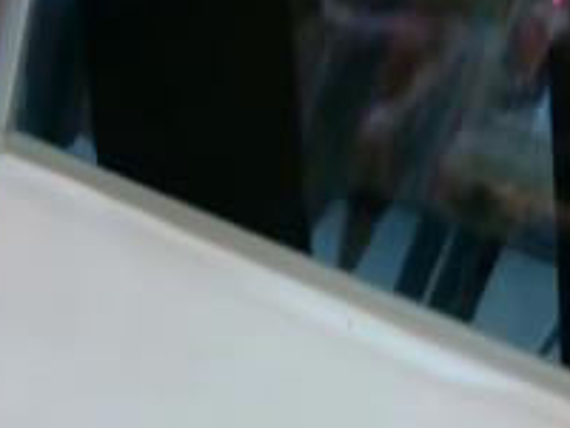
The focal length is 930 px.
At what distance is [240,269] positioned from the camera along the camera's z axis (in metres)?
0.728

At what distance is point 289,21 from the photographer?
719 mm

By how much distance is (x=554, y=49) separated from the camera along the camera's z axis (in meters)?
0.650

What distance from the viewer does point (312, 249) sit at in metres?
0.741

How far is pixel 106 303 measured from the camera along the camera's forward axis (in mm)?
780

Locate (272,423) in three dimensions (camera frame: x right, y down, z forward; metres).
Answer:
(-0.010, 0.169, 0.736)

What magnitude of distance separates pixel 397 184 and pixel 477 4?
0.459 feet

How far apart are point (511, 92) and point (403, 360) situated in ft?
0.684

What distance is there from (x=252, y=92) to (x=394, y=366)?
240 mm

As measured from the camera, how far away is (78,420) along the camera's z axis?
2.653 feet

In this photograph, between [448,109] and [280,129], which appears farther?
[280,129]

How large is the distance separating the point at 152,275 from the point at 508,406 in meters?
0.301

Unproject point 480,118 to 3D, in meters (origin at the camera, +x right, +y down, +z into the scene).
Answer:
(0.141, -0.067, 0.676)

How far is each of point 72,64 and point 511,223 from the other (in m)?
0.387

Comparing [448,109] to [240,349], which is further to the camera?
[240,349]

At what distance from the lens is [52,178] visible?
30.88 inches

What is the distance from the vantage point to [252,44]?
73.2 cm

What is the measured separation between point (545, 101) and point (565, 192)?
66mm

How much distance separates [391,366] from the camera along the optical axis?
27.21 inches

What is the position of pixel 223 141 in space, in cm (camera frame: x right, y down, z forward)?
(-4.9, -5.7, 75.4)
